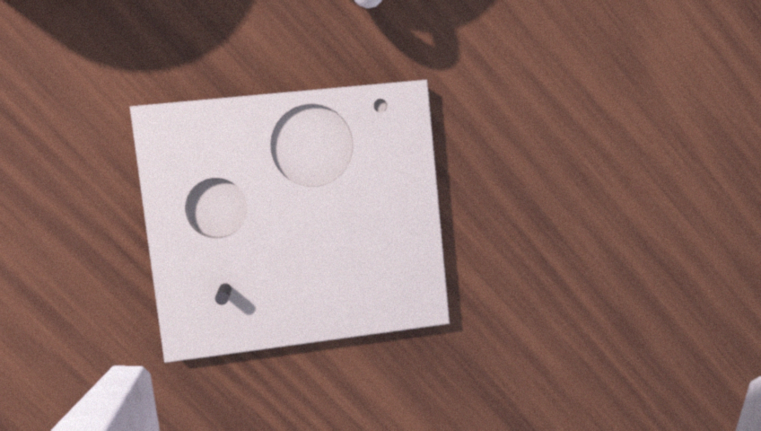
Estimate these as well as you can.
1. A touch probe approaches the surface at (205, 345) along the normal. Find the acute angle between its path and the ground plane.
90°
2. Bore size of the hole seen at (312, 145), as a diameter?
3.7 centimeters
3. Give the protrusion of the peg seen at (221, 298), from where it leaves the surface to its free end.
2.0 centimeters
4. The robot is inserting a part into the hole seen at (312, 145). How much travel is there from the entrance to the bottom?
0.5 centimeters
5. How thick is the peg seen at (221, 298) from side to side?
0.6 centimeters
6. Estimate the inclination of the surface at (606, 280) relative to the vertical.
90°
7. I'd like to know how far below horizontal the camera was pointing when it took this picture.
80°
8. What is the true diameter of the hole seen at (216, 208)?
2.7 centimeters
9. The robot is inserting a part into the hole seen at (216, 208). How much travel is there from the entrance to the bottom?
0.8 centimeters
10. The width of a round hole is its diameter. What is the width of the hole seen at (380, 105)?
0.6 centimeters
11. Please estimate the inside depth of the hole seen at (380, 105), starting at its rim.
0.5 centimeters
